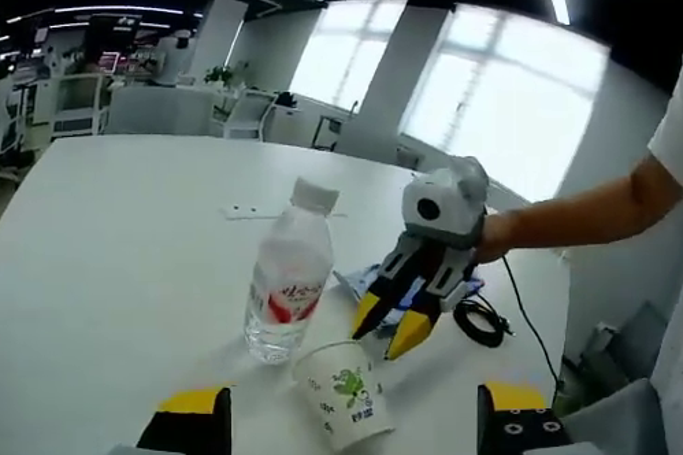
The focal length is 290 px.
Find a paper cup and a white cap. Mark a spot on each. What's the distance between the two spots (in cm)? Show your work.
Paper cup: at (338, 385), depth ≈ 20.6 cm
White cap: at (314, 198), depth ≈ 19.1 cm
Gap across the image ≈ 13.9 cm
Depth gap = 20.6 - 19.1 = 1.5 cm
Total distance = √(gap across the image² + depth gap²) = √(13.9² + 1.5²) = 14.0 cm
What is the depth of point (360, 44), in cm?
302.6
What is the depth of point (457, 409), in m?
0.289
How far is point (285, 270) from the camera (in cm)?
20.6
